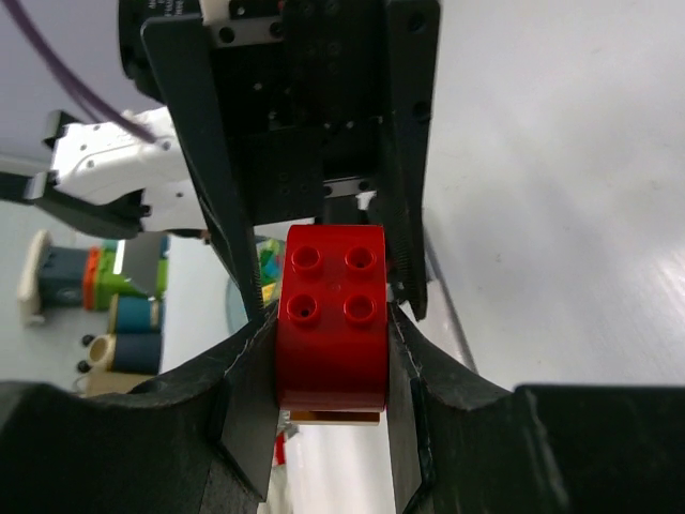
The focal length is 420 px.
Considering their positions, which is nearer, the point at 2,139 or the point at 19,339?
the point at 2,139

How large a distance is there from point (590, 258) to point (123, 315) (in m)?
2.498

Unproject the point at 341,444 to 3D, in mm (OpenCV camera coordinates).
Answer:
(-16, 321, 709)

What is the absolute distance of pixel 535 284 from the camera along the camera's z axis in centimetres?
40.5

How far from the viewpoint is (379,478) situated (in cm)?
60.1

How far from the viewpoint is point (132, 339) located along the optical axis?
2.283 m

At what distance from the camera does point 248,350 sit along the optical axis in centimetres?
9.5

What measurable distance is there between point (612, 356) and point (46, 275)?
2.704 metres

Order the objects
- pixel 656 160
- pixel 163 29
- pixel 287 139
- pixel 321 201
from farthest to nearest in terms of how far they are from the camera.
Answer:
pixel 656 160 > pixel 321 201 > pixel 287 139 > pixel 163 29

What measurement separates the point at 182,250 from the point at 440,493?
2.521m

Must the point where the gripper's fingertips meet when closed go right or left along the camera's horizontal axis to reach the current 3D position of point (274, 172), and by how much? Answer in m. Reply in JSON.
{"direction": "left", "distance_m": 0.031}

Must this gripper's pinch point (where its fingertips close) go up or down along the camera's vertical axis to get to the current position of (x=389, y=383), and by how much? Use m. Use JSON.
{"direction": "down", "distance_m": 0.018}

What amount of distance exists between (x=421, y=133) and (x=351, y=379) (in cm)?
10.2

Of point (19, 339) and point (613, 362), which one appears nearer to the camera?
point (613, 362)

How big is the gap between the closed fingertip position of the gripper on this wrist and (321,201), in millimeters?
77

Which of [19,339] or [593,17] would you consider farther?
[19,339]

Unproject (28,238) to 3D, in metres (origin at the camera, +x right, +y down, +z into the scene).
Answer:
(-1.950, -0.099, 2.510)

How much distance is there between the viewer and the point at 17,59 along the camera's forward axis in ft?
4.270

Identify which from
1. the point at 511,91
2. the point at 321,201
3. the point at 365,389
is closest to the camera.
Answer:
the point at 365,389

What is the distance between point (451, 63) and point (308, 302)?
53.7 cm

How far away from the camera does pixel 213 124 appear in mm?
155

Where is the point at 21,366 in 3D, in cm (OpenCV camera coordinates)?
(-175.9, 59.8, 222.0)

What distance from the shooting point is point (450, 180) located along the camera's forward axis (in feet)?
1.767

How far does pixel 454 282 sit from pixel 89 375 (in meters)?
2.302

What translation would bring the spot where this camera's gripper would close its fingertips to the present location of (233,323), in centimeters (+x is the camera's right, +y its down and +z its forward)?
(-30.3, 16.3, 95.3)

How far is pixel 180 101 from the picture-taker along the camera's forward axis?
0.151 metres

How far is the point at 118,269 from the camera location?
2.791 ft
